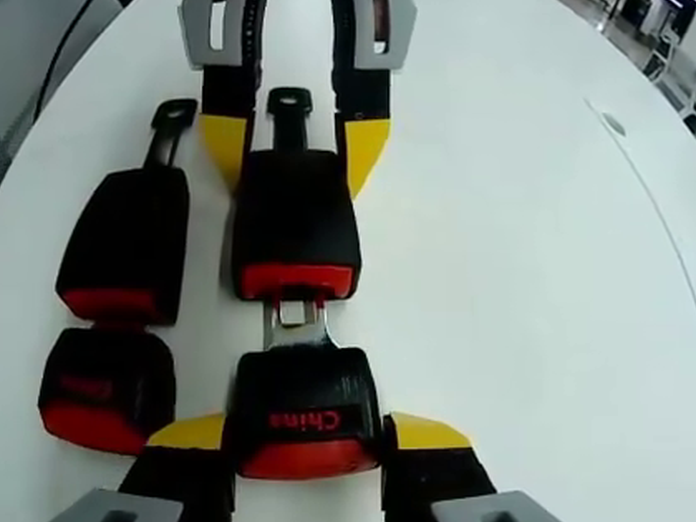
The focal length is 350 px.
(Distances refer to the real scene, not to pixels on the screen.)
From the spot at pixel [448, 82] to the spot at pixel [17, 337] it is thirty-five centimetres.
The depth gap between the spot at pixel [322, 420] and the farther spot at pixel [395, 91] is fourteen centimetres.
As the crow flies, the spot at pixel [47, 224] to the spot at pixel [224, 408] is fifteen centimetres.
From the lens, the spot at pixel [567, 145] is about twenty-seven centimetres away.
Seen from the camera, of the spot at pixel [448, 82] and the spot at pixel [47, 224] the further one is the spot at pixel [448, 82].
